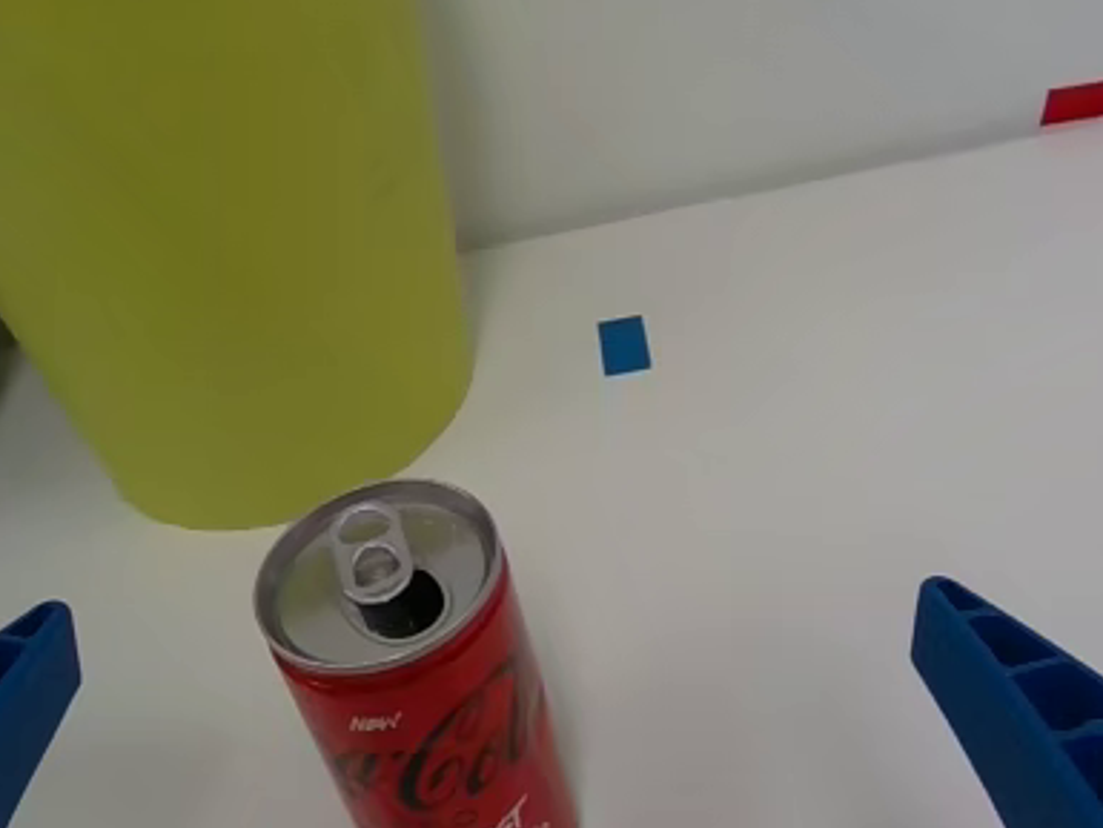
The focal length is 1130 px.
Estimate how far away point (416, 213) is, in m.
0.39
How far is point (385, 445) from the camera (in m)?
0.41
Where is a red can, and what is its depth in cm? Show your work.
Location: (422, 706)
Edge pixels: (326, 757), (535, 664)
Size in pixels = √((535 − 326)² + (757 − 664)²) = 229 px
Physical size ≈ 4.8 cm
Distance from the camera = focal length × physical size ÷ size in pixels = 1130 × 4.8 ÷ 229 = 23.7 cm
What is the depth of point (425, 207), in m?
0.40
